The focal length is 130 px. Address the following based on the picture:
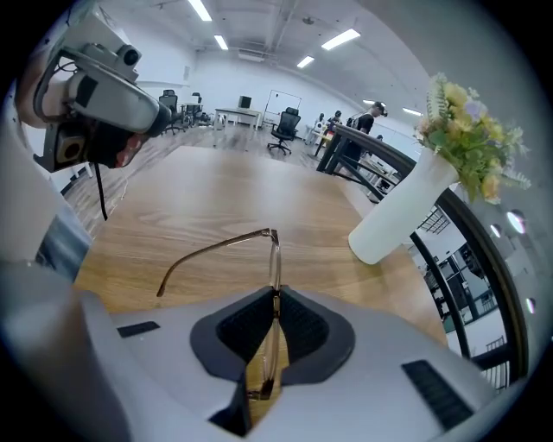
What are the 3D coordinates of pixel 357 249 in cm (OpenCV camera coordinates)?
(16.7, 5.7, 24.5)

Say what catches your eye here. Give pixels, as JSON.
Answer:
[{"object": "glasses", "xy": [276, 260]}]

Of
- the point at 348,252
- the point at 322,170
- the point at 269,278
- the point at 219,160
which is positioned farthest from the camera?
the point at 322,170

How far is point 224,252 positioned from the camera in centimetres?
17.8

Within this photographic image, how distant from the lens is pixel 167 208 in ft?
0.638

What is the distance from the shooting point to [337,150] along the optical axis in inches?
34.95

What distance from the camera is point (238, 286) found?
152mm

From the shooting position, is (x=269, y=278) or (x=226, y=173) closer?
(x=269, y=278)

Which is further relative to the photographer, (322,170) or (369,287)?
(322,170)

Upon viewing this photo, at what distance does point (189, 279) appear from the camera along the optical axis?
137mm

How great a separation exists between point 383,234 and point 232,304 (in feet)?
0.844

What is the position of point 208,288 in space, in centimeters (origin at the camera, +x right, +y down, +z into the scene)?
(-8.4, 8.2, 13.8)

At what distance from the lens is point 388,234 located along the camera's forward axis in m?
0.192

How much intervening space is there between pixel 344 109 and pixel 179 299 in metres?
6.408

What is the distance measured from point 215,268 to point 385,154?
0.829 metres

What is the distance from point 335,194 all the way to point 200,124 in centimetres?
546.1

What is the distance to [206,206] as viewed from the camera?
0.225m

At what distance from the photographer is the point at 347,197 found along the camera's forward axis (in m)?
0.450
